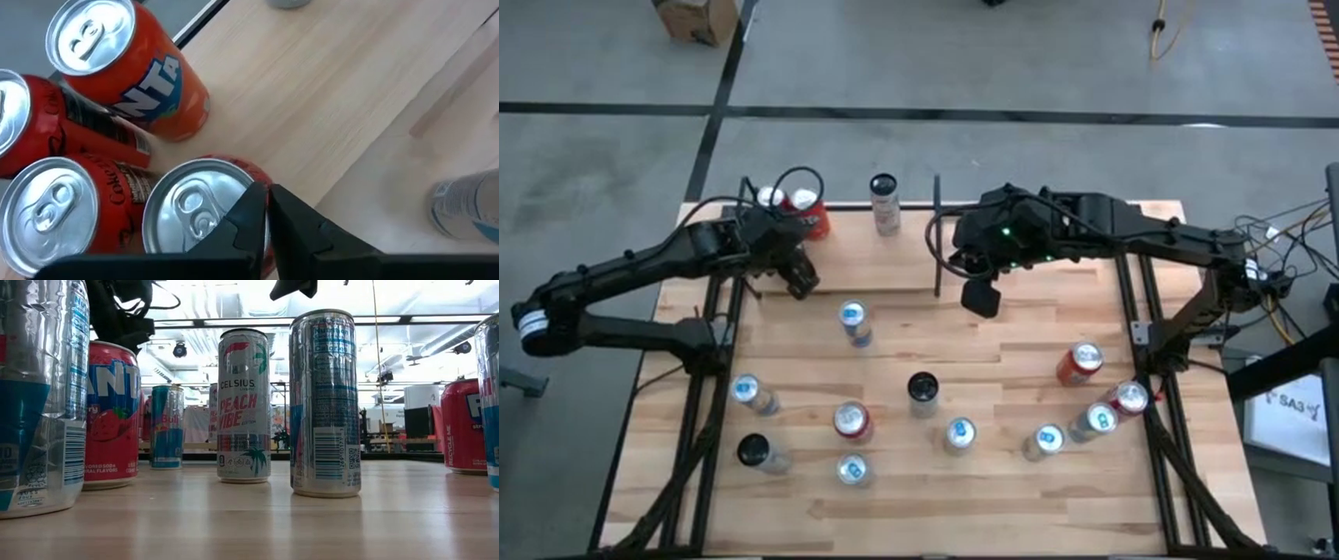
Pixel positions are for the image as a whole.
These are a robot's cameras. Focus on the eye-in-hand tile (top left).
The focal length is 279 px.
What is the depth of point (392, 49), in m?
0.238
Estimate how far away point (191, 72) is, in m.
0.206
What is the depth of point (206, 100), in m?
0.240
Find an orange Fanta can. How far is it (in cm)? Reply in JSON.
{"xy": [127, 63], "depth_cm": 14.5}
